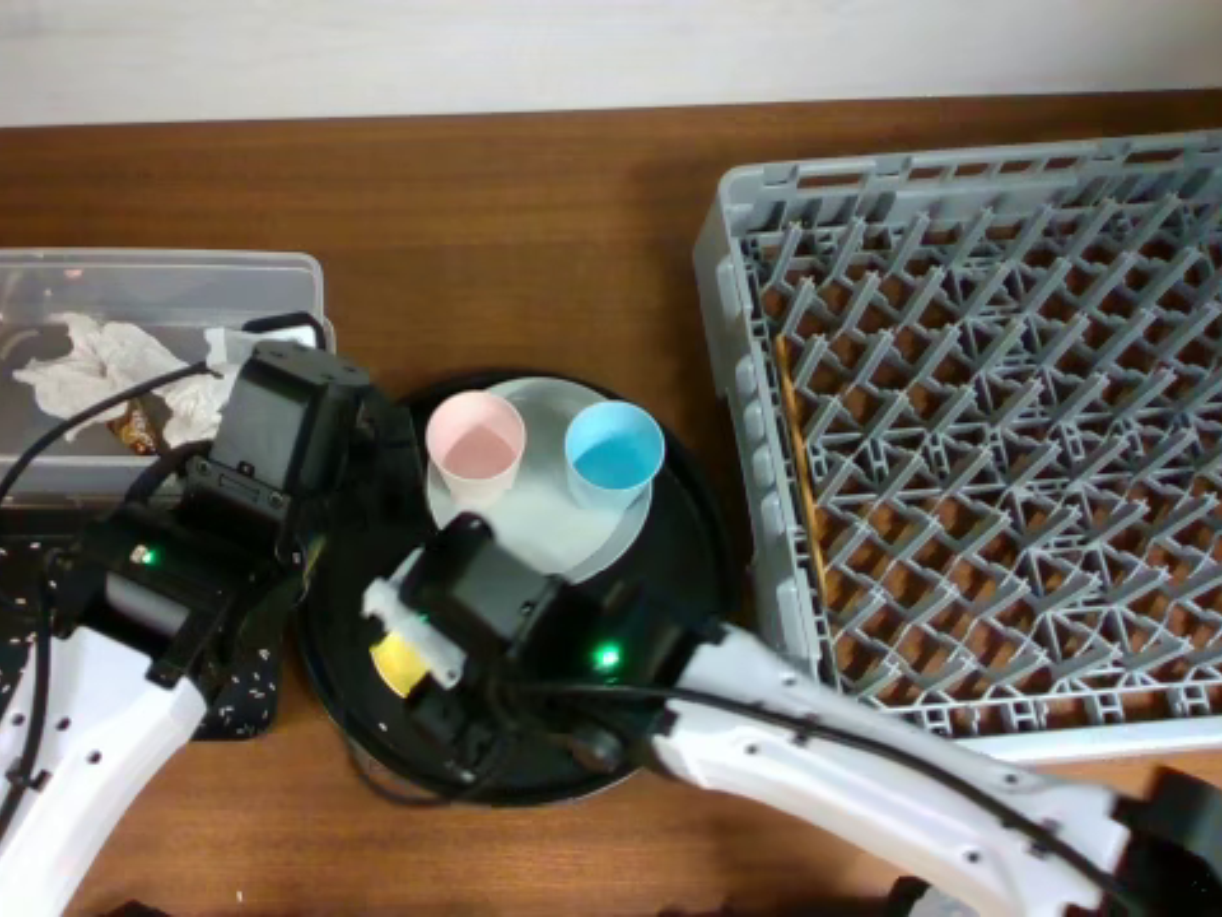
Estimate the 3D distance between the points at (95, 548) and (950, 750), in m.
0.354
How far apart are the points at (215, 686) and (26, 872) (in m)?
0.103
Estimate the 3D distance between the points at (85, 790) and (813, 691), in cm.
29.7
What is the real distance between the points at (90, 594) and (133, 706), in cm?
5.1
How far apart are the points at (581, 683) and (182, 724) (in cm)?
18.0
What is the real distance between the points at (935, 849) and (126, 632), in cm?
32.5
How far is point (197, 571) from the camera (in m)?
0.474
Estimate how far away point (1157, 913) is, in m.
0.454
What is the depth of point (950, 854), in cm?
44.0
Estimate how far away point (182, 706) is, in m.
0.461
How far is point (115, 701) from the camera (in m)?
0.447
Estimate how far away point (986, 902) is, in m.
0.439
